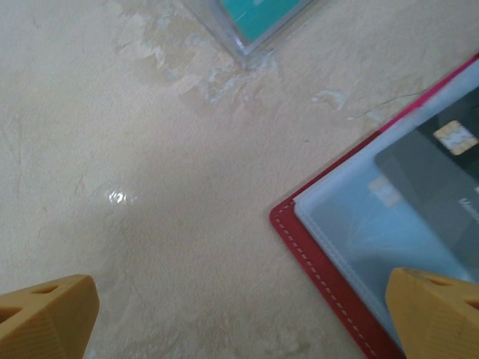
right shift needed to reach the red card holder @ (x=376, y=344)? Answer in JSON.
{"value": true}
Gripper-frame vertical error to the red card holder @ (x=376, y=344) in cm? Answer in JSON. Use signs: + is down.
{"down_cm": 2.5}
